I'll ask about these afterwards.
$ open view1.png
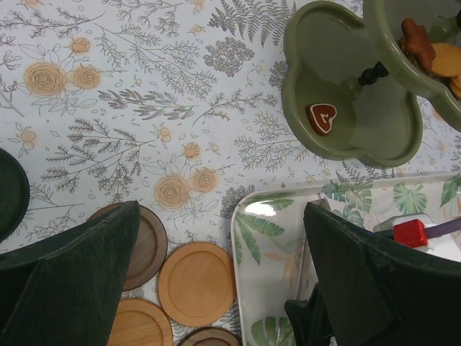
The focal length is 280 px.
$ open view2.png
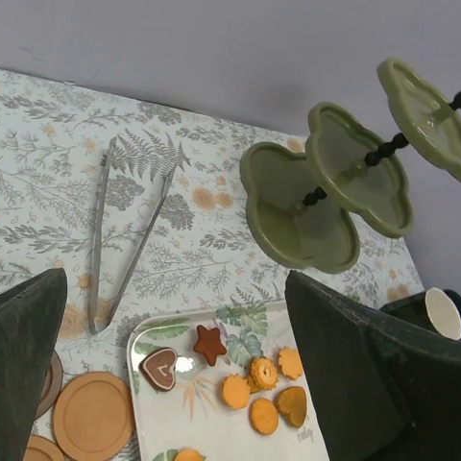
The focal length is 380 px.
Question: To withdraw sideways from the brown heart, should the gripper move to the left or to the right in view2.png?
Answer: right

